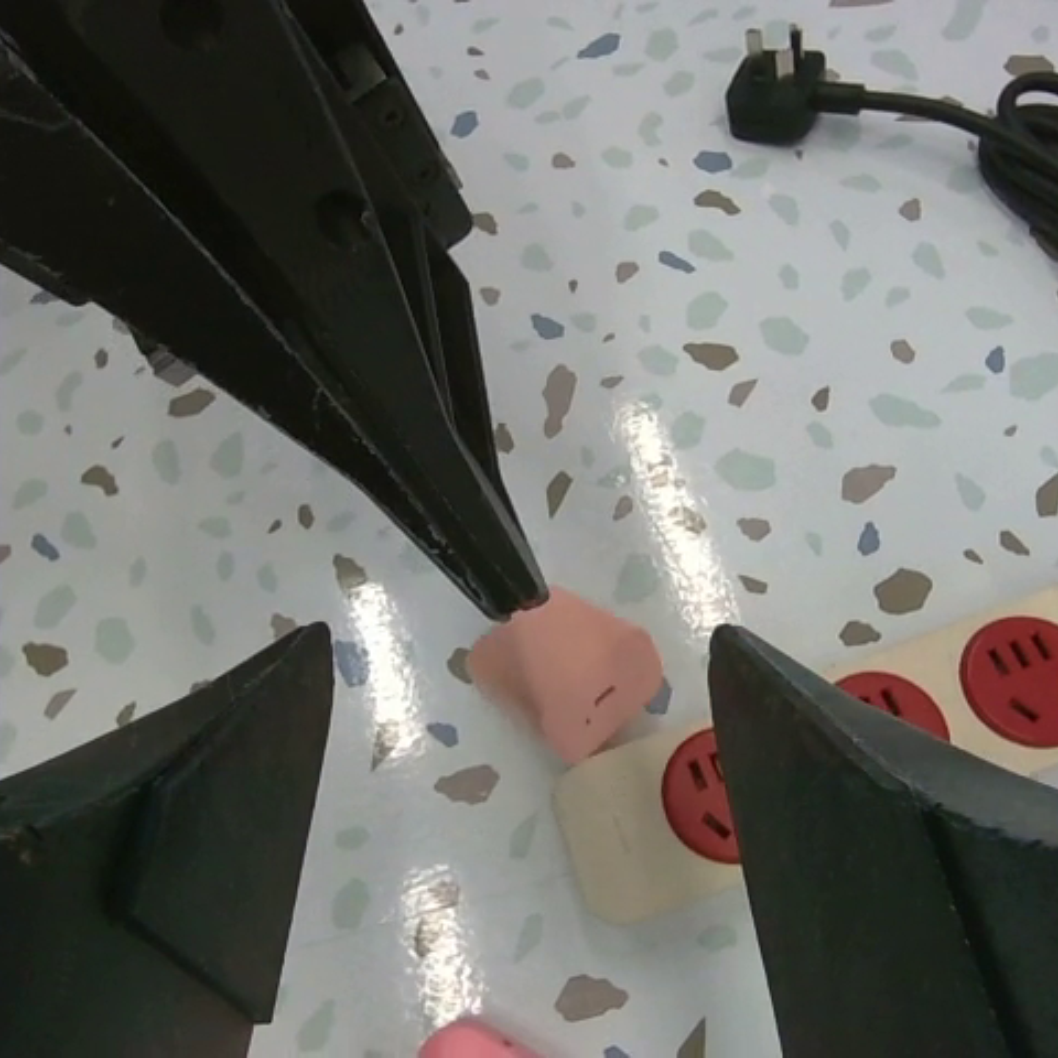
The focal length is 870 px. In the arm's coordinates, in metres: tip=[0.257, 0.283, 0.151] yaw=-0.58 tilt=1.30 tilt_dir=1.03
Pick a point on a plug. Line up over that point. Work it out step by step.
Plug: at (770, 98)
Going straight down, the gripper lands at: (581, 763)
Error right in the image: about 0.082 m
Error up in the image: about 0.257 m
Image right, in the arm's axes = (cos(yaw), sin(yaw)) = (cos(-0.58), sin(-0.58)) = (0.836, -0.548)
Image up, in the arm's axes = (-sin(yaw), cos(yaw)) = (0.548, 0.836)
Move = error right * image right + error up * image up = 0.082 * (0.836, -0.548) + 0.257 * (0.548, 0.836) = (0.209, 0.170) m
New position = tip + move = (0.257, 0.283) + (0.209, 0.170) = (0.466, 0.453) m
Distance to move = sqrt(0.209^2 + 0.170^2) = 0.269 m
Lined up before the move (within 0.02 m)? 0.269 >= 0.02, so no
